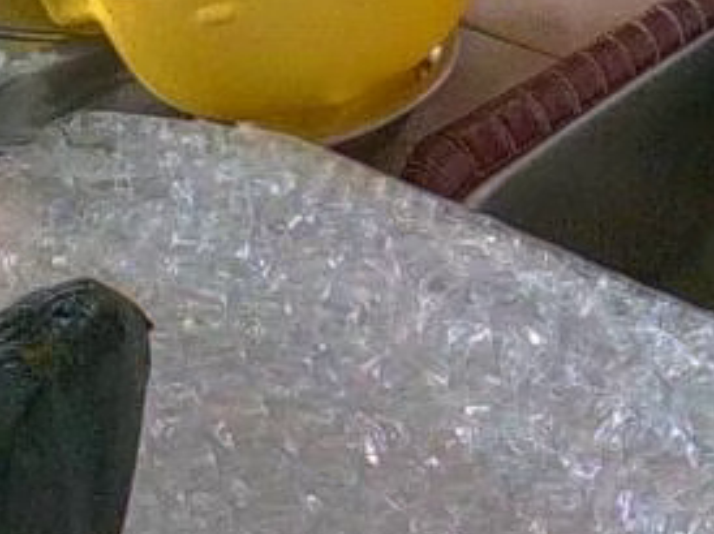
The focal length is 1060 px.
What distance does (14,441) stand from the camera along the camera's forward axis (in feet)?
0.24

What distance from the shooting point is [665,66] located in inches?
15.37

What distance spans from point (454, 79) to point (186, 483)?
0.22 metres

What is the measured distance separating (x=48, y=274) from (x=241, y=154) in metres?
0.05

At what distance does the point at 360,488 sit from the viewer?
6.21 inches

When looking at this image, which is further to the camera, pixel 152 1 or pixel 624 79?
pixel 624 79

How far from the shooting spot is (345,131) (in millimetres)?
278

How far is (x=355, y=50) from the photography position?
0.27m

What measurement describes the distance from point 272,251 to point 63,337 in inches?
4.59

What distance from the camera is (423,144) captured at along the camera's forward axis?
31.7 cm

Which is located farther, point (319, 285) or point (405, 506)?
point (319, 285)

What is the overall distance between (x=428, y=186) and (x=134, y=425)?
0.704 ft

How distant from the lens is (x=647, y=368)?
0.17m

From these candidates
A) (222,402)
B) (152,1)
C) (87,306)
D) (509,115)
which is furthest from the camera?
(509,115)

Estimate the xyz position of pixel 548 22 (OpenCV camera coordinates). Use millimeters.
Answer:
(71, -92, 388)

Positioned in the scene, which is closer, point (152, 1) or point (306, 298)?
point (306, 298)

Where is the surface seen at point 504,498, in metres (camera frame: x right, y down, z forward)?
(0.022, 0.035, 0.154)

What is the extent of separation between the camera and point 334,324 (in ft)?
0.61

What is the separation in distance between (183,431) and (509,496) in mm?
54

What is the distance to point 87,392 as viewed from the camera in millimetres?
86

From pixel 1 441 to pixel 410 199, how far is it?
0.14 meters

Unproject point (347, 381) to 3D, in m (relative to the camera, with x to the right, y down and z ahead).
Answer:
(-0.002, 0.019, 0.175)

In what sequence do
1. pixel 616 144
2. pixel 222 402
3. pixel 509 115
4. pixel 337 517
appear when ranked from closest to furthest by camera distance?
pixel 337 517 → pixel 222 402 → pixel 509 115 → pixel 616 144
